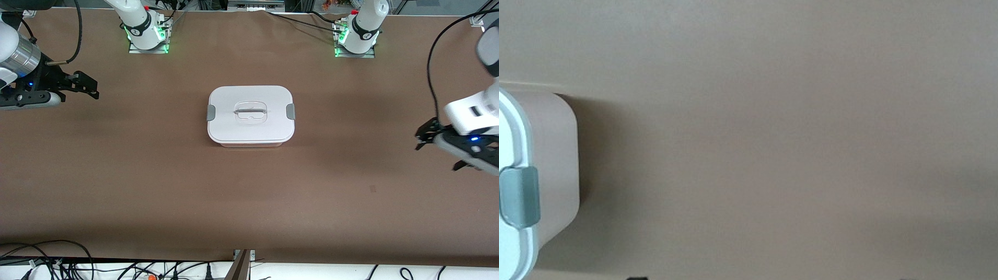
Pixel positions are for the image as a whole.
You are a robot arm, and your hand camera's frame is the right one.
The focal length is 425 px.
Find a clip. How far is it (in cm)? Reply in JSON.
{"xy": [518, 198], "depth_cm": 43.3}
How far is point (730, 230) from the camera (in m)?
0.592
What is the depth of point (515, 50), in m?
0.564
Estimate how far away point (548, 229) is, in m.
0.497
